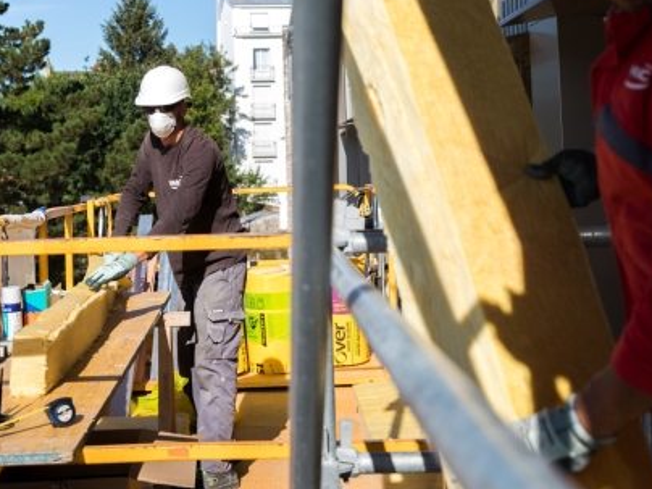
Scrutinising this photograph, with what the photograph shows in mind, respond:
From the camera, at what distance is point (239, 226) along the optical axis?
6010 millimetres

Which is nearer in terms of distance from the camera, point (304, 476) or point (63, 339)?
point (304, 476)

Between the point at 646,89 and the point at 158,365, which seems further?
the point at 158,365

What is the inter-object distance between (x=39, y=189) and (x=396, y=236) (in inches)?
941

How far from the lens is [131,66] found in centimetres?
5949

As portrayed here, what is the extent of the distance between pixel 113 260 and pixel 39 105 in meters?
23.5

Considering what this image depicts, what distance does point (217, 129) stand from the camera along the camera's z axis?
151 feet

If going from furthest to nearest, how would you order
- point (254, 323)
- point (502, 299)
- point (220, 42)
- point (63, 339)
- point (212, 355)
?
point (220, 42)
point (254, 323)
point (212, 355)
point (63, 339)
point (502, 299)

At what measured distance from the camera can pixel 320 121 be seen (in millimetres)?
927

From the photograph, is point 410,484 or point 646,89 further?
point 410,484

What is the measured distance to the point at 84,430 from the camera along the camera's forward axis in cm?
333

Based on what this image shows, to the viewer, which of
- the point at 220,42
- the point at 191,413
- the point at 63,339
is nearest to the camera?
the point at 63,339

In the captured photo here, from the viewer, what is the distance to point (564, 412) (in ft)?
5.18

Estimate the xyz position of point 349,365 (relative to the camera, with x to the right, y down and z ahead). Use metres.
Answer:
(0.20, 1.06, 8.03)

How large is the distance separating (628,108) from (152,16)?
62699mm

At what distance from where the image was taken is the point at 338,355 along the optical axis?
801 centimetres

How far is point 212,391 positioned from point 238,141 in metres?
51.8

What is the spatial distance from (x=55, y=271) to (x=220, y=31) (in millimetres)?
43026

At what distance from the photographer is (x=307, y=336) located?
1.09m

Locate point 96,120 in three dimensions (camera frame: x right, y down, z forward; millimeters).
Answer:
(-6988, -3776, 27723)

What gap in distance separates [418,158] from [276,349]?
234 inches

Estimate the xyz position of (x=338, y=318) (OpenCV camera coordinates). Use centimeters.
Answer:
(10, 64, 790)

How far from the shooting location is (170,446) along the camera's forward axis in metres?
3.52
